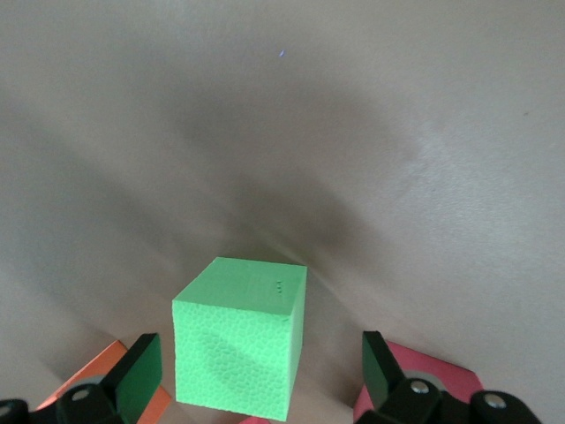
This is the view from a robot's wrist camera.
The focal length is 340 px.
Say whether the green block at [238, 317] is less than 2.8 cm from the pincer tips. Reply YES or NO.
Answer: YES.
